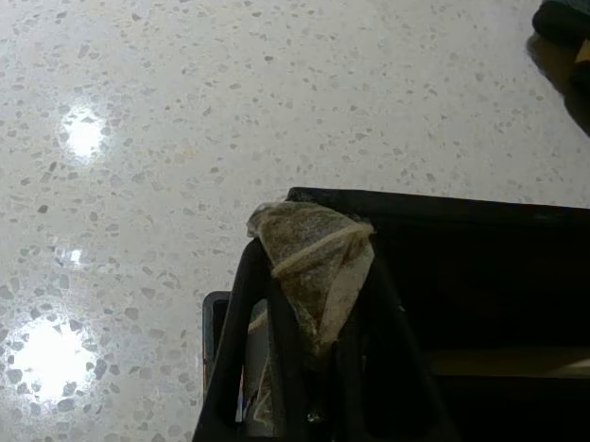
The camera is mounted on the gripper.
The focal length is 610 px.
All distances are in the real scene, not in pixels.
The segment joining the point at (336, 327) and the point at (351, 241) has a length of 1.6 cm.
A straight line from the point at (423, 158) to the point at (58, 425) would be 17.0 cm long.
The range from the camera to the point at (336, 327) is 10.2 cm.
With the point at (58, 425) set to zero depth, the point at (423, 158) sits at 7.4 cm.
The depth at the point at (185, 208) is 22.2 cm.
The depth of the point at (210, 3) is 27.0 cm.
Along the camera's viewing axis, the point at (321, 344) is 10.0 cm out.
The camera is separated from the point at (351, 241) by 11.0 cm.
